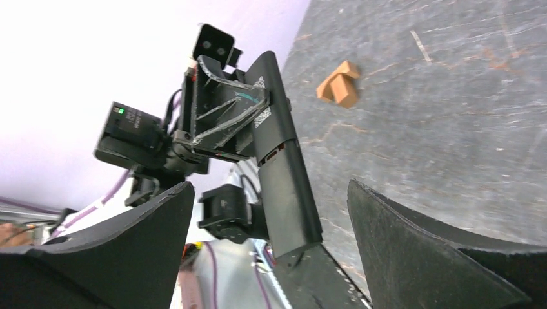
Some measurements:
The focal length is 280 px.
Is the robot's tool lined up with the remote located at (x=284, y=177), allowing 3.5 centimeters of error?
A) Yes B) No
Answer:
A
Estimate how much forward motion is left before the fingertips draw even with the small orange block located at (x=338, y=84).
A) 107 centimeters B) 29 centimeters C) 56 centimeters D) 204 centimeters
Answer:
B
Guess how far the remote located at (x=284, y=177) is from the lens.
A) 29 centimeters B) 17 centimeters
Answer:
B
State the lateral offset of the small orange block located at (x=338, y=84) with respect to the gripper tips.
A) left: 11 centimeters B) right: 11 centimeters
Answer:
B
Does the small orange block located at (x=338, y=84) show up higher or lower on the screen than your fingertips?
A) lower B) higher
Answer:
B
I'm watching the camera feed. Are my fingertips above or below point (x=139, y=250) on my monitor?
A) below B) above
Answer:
B
